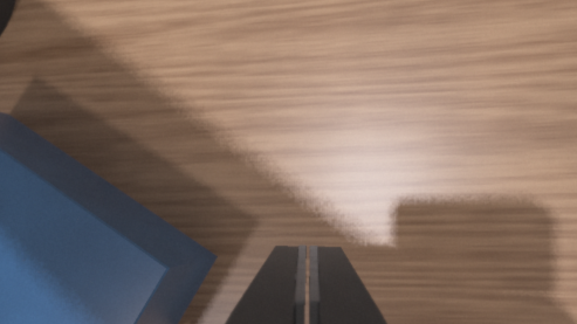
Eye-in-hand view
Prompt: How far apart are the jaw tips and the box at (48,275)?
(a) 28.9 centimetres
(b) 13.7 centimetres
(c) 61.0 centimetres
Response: b

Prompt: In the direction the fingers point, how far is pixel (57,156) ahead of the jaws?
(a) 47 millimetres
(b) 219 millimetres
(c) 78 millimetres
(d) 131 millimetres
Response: d

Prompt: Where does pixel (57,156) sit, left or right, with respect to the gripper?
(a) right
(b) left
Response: b

